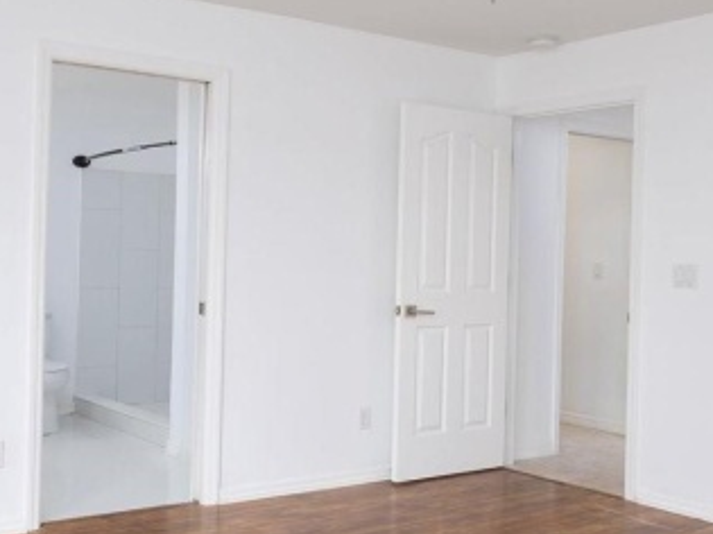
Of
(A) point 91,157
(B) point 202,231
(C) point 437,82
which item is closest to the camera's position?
(B) point 202,231

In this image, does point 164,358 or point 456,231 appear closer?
point 456,231

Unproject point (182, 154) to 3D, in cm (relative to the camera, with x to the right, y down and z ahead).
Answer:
(-100, -63, 543)

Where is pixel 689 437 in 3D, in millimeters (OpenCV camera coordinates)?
(1611, 837, 4955)

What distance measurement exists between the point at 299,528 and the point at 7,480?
130 cm

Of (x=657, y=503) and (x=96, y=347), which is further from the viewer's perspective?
(x=96, y=347)

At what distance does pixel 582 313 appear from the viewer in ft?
24.6

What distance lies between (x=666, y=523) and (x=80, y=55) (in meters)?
3.47

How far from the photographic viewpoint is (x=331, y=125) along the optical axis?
5.13 m

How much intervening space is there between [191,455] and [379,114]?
2.11 metres

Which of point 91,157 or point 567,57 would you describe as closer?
point 567,57

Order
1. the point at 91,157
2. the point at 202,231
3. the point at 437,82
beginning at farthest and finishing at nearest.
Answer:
the point at 91,157 > the point at 437,82 > the point at 202,231

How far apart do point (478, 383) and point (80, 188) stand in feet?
10.5

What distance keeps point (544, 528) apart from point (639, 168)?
6.26ft

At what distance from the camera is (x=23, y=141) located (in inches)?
159

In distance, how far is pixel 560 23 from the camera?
5053 millimetres

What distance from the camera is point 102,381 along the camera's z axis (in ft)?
22.5

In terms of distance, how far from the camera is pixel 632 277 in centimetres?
523

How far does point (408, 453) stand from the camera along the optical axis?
5.33 metres

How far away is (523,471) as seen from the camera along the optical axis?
576 cm

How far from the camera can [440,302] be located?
542cm

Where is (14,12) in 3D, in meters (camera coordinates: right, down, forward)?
(-1.47, -1.09, 4.02)

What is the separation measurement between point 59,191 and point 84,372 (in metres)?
1.32
